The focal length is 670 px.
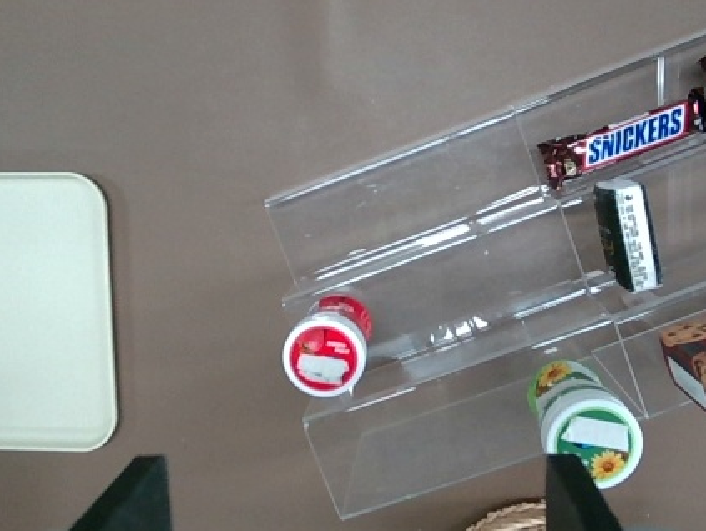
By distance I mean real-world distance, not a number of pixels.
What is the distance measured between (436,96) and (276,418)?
0.33 metres

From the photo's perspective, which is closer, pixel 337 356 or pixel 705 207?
pixel 337 356

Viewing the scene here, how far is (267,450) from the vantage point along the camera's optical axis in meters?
0.63

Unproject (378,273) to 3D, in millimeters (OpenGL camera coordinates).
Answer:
(22, -6, -582)

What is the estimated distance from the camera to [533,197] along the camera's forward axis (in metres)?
0.56

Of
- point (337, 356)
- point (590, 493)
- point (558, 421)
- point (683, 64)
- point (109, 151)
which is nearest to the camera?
point (590, 493)

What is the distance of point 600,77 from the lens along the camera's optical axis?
53.6 centimetres

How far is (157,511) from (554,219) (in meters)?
0.48

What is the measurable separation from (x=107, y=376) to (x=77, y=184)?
17.6 centimetres

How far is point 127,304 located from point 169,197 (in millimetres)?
105

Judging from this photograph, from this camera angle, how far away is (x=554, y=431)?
0.35 m

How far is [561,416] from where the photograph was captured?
0.35m

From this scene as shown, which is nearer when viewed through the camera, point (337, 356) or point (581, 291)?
point (337, 356)

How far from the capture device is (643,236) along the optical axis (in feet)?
1.38

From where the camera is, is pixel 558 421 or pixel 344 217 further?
pixel 344 217

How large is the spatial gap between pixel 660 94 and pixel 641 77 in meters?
0.02

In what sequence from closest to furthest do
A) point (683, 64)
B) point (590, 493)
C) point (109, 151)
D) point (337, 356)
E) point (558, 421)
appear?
point (590, 493), point (558, 421), point (337, 356), point (683, 64), point (109, 151)

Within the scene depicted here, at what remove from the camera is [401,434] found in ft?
1.81

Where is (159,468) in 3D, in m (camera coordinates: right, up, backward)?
(-0.039, -0.041, -0.141)

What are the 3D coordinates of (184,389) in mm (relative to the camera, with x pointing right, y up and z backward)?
(-153, -113, -627)

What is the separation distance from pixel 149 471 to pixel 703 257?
21.18 inches

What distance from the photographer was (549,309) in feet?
1.88

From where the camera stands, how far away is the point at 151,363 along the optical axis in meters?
0.63
